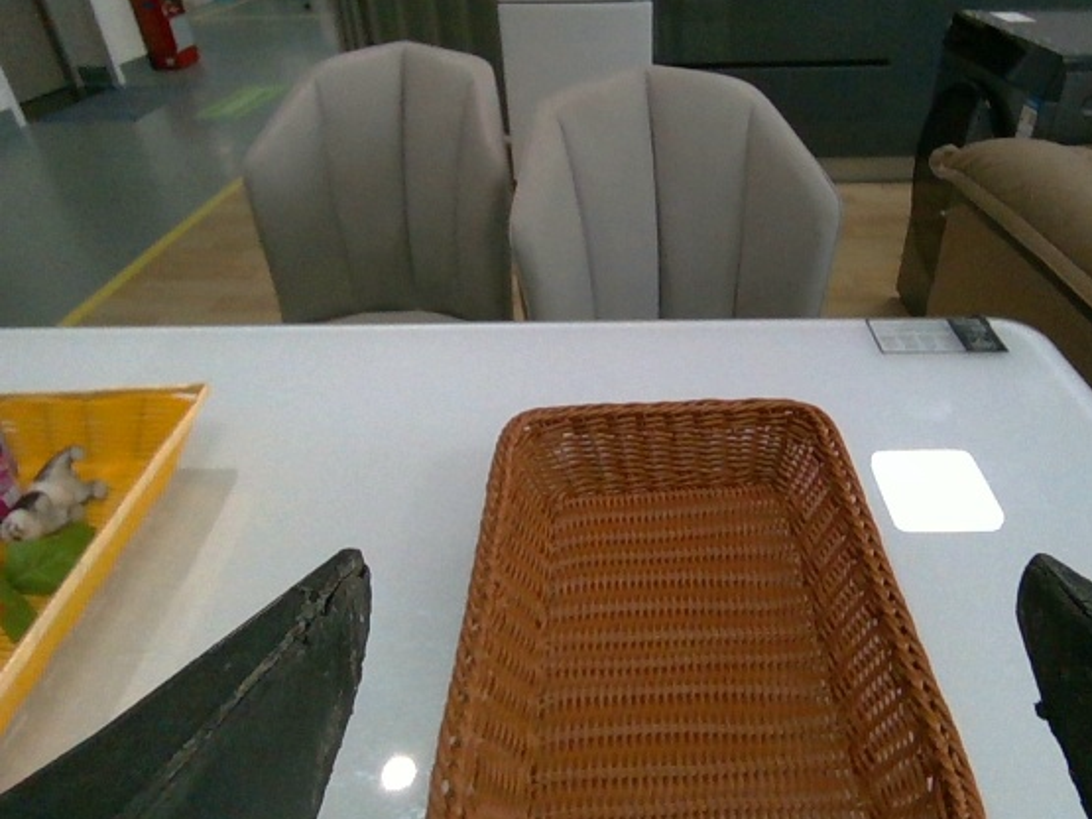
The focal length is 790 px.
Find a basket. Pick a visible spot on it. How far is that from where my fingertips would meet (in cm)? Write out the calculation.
Where the fingertips would meet: pixel (690, 574), depth ≈ 10.0 cm
Basket: pixel (693, 680), depth ≈ 46.7 cm
Forward = object depth - fingertip depth = 46.7 - 10.0 = 36.7 cm
Right of the fingertips ≈ 3.0 cm
Down from the fingertips ≈ 14.6 cm
Distance = √(forward² + right² + down²) = √(36.7² + 3.0² + 14.6²) = 39.6 cm
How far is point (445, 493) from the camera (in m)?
0.625
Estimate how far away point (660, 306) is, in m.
1.202
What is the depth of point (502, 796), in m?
0.390
